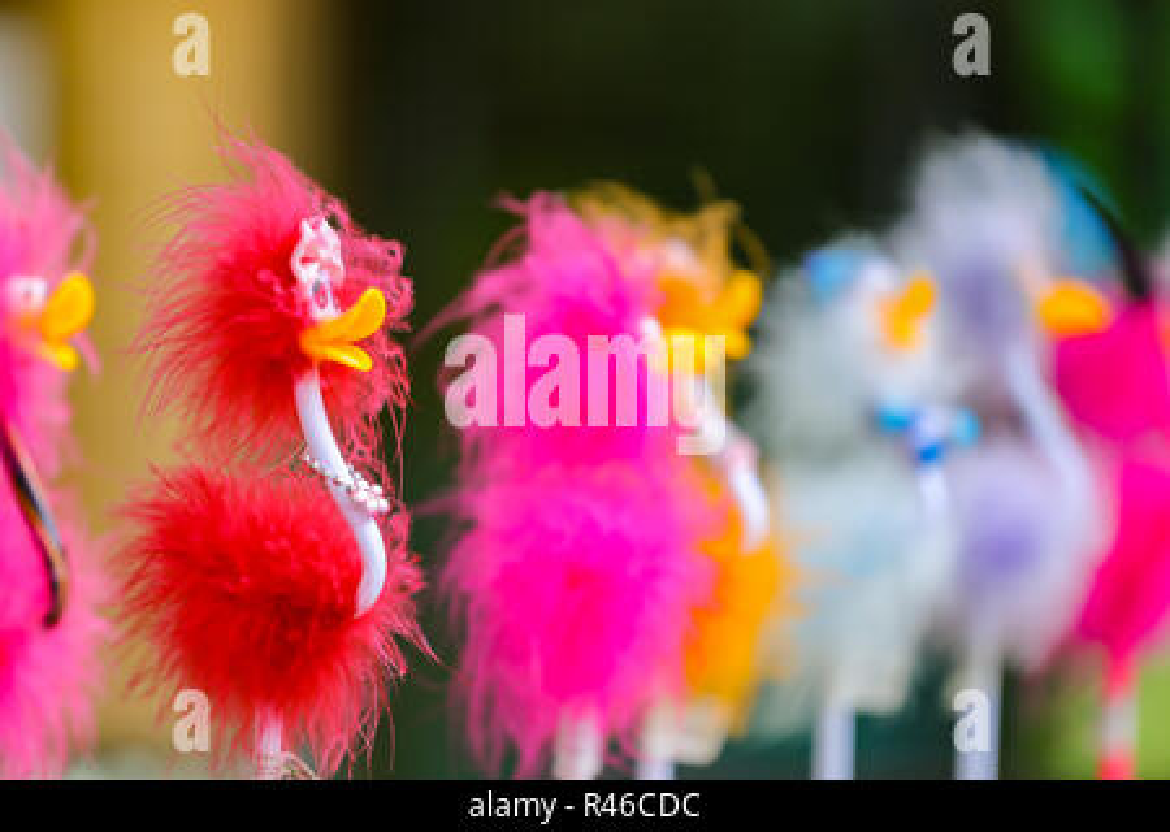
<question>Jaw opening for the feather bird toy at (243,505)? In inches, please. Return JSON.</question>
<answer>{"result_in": 2.7}</answer>
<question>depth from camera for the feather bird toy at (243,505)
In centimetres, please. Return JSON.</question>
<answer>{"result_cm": 55.6}</answer>
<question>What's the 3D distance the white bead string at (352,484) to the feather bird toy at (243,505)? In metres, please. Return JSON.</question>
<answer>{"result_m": 0.033}</answer>
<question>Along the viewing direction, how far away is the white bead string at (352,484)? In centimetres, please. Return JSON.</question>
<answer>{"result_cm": 54.3}</answer>
